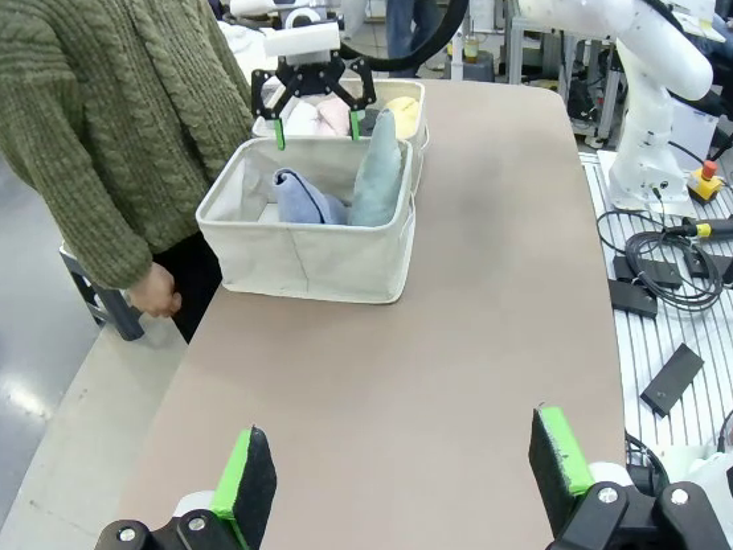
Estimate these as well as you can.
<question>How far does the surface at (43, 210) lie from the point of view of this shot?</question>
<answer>257.3 centimetres</answer>
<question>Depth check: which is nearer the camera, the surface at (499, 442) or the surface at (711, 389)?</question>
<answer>The surface at (499, 442)</answer>
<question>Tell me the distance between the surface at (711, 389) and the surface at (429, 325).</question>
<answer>53.5 centimetres</answer>
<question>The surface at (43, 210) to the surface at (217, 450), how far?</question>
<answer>284.6 centimetres</answer>
